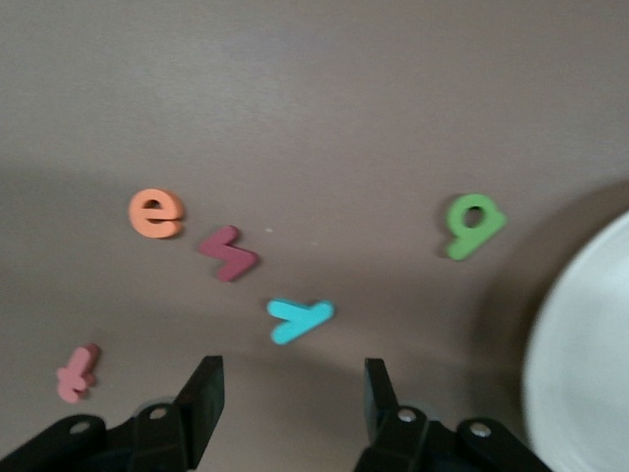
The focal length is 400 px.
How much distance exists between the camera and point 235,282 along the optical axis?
21.4 centimetres

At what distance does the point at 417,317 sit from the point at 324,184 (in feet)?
0.281

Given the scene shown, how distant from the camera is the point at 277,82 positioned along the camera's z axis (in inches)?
7.90

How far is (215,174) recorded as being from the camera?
0.208m

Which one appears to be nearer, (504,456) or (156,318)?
(504,456)

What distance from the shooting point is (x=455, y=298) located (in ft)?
0.677

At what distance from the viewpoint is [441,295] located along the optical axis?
8.14 inches

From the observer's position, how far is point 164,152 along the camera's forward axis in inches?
8.21

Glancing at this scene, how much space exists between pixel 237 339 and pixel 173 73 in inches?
5.69

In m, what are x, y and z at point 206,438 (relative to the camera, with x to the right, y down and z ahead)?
(-0.037, 0.068, 0.134)

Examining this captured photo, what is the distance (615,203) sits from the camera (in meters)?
0.195

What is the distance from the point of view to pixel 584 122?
0.192m

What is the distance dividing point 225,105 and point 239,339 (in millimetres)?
124

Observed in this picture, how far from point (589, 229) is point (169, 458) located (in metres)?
0.211

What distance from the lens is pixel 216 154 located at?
0.207m

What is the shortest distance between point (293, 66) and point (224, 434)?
20.4cm

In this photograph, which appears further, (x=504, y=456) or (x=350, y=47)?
(x=350, y=47)

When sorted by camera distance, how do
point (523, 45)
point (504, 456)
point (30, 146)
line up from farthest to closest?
point (30, 146) > point (523, 45) > point (504, 456)

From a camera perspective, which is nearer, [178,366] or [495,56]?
[495,56]

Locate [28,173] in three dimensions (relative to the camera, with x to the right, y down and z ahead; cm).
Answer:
(-15.5, -3.4, 21.5)

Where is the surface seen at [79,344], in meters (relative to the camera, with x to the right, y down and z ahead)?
(-0.133, 0.061, 0.224)

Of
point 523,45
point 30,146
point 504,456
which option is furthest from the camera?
point 30,146

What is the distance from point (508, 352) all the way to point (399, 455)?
0.144 m
